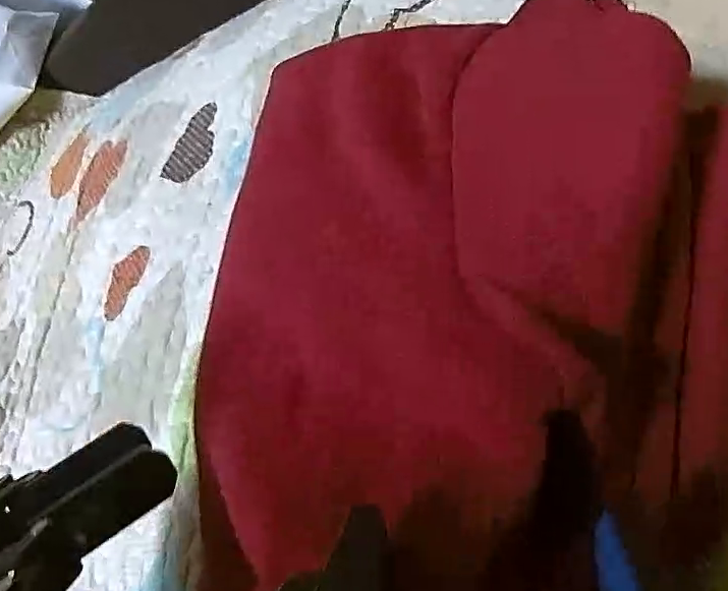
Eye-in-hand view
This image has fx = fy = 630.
Query: Distance of the spot at pixel (430,87) from the lens?
Result: 24.1 cm.
Query: Distance of the spot at pixel (645,405) from the lens?
Result: 16.9 cm.
Query: Distance of the spot at pixel (9,444) from the lens?
Result: 47.9 cm.
Query: Distance of the spot at pixel (290,42) from the lens?
Result: 46.9 cm.
Query: Distance of the spot at pixel (57,103) from the lens?
Result: 81.9 cm.
Query: Distance of the spot at pixel (500,55) from the lens?
Result: 22.3 cm.
Query: Depth of the spot at pixel (602,55) from the viewer?
Result: 19.6 cm.
